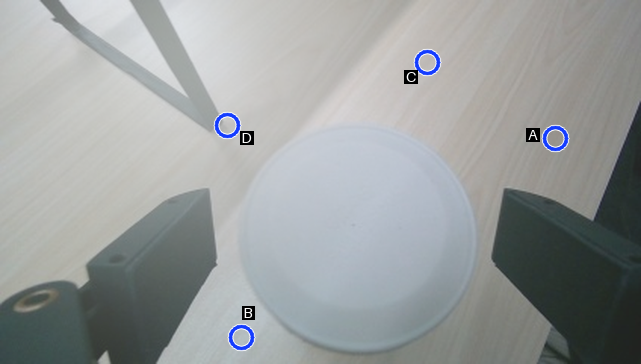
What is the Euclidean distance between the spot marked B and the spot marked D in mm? 204
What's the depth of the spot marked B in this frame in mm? 261
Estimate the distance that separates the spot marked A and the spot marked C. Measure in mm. 153
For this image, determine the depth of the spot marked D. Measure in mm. 344
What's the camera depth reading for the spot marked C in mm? 371
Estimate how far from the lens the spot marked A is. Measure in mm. 322
